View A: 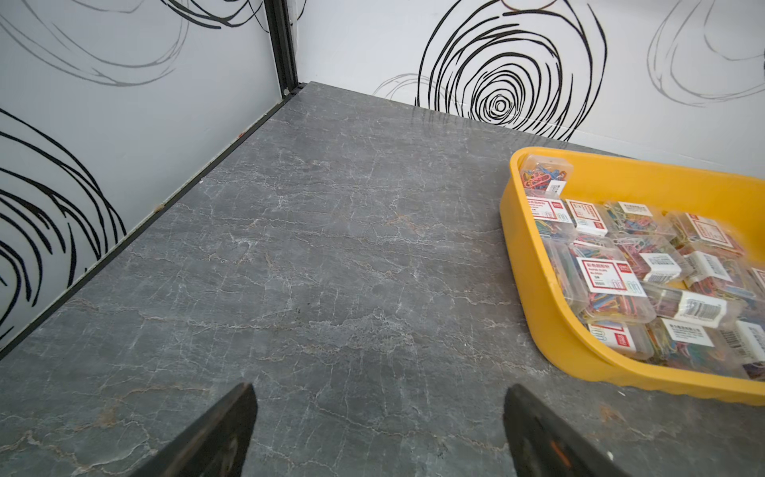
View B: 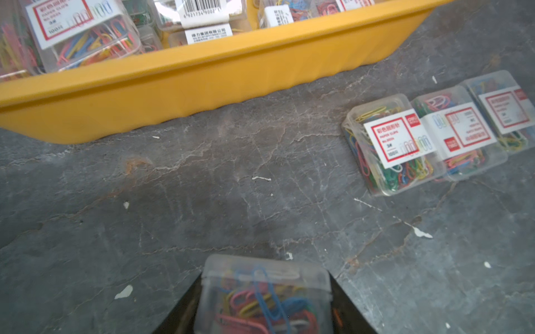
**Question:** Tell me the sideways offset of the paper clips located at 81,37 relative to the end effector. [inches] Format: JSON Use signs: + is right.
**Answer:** {"right_in": -4.3}

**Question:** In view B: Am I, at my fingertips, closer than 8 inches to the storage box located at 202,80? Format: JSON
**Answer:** {"result": true}

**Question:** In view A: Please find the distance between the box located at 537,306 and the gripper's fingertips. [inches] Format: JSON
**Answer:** {"result_in": 7.5}

